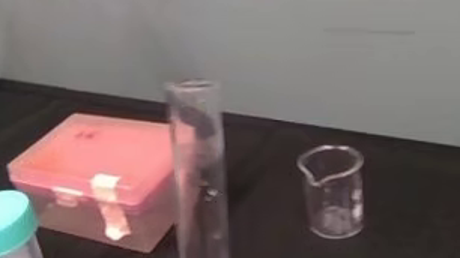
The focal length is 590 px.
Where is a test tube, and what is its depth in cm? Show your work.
Position in the image: (193, 102)
Edge pixels: (180, 250), (228, 247)
Size in the image = √((228 − 180)² + (250 − 247)²) = 48 px
Actual size ≈ 1.7 cm
Distance = focal length × actual size ÷ size in the image = 590 × 1.7 ÷ 48 = 20.9 cm
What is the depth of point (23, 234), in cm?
25.5
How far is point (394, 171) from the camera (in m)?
0.435
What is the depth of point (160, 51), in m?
0.971
